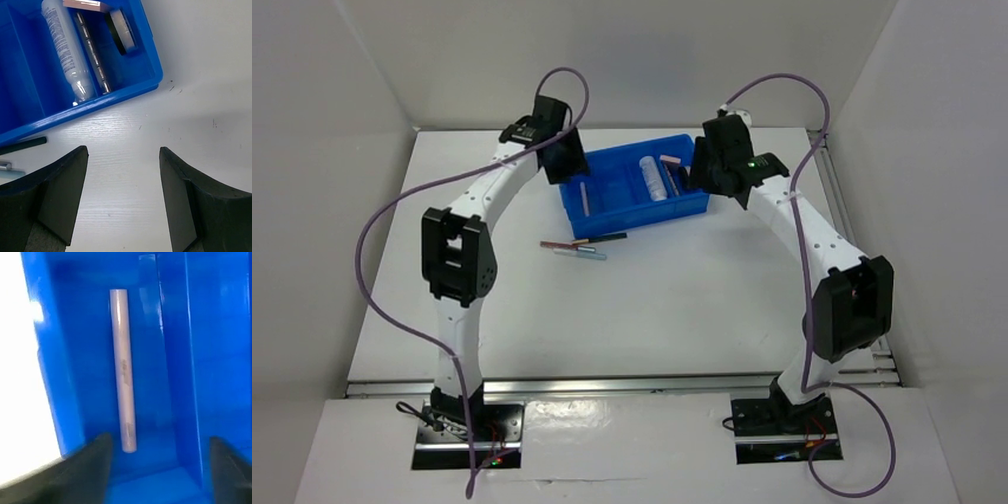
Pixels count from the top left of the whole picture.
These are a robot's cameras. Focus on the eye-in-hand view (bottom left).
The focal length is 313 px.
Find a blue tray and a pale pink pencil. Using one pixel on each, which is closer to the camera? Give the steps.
Blue tray: at (48, 356), depth ~ 15.6 cm
Pale pink pencil: at (123, 368), depth ~ 23.8 cm
Compare the depths: 15.6 < 23.8
Closer: blue tray
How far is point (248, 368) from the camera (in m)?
0.292
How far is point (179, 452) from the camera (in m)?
0.280
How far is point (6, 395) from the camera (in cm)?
23.2
